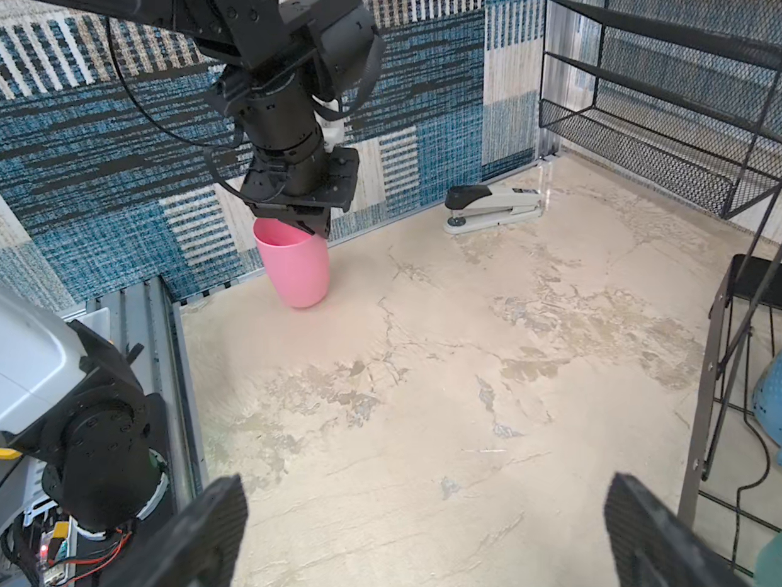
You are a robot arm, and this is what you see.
Looking at the gripper, is the translucent pink tumbler off to its left or its right? Format: JSON
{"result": "left"}
remaining fingertip advance to the translucent pink tumbler in mm? Format: JSON
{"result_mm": 358}
